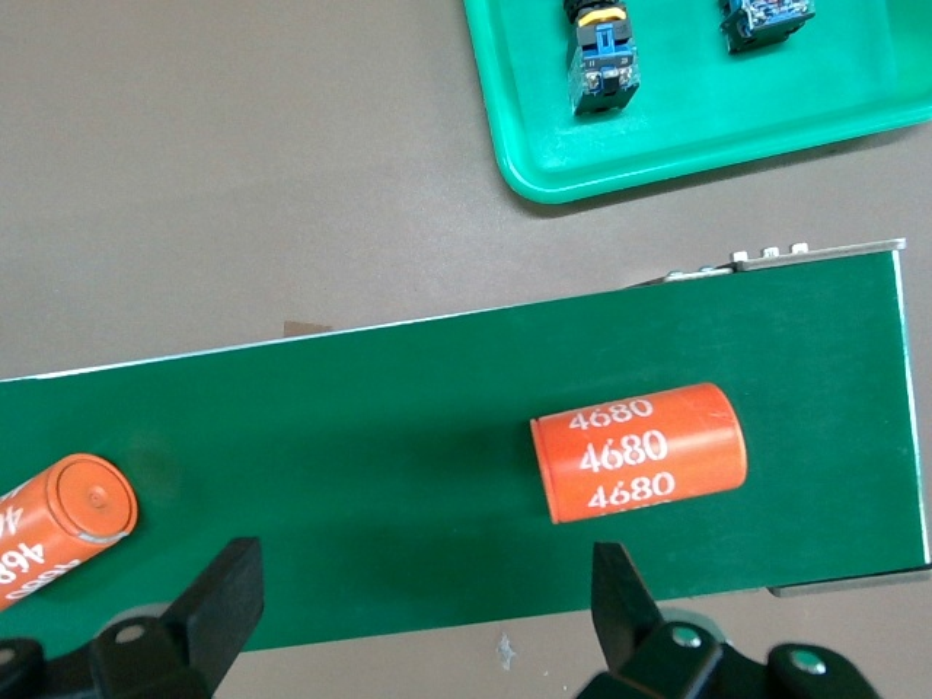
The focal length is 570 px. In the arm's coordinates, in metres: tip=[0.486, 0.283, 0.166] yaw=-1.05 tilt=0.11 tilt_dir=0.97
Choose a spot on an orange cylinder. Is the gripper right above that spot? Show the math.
Orange cylinder: pixel (667, 444)
Spot straight below the gripper: (454, 475)
Offset right in the image ≈ 0.084 m
Offset up in the image ≈ 0.022 m
Image right, in the arm's axes = (cos(yaw), sin(yaw)) = (cos(-1.05), sin(-1.05)) = (0.498, -0.867)
Image up, in the arm's axes = (-sin(yaw), cos(yaw)) = (0.867, 0.498)
Move = offset right × image right + offset up × image up = 0.084 × (0.498, -0.867) + 0.022 × (0.867, 0.498) = (0.061, -0.062) m
New position = tip + move = (0.486, 0.283) + (0.061, -0.062) = (0.547, 0.221) m
Distance to move = √(0.061² + (-0.062)²) = 0.087 m
Lined up (within 0.02 m)? 0.087 ≥ 0.02, so no
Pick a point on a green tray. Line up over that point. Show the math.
Green tray: pixel (852, 76)
Spot straight below the gripper: (454, 475)
Offset right in the image ≈ 0.224 m
Offset up in the image ≈ 0.210 m
Image right, in the arm's axes = (cos(yaw), sin(yaw)) = (cos(-1.05), sin(-1.05)) = (0.498, -0.867)
Image up, in the arm's axes = (-sin(yaw), cos(yaw)) = (0.867, 0.498)
Move = offset right × image right + offset up × image up = 0.224 × (0.498, -0.867) + 0.210 × (0.867, 0.498) = (0.294, -0.090) m
New position = tip + move = (0.486, 0.283) + (0.294, -0.090) = (0.780, 0.193) m
Distance to move = √(0.294² + (-0.090)²) = 0.307 m
Lined up already (within 0.02 m)? 0.307 ≥ 0.02, so no
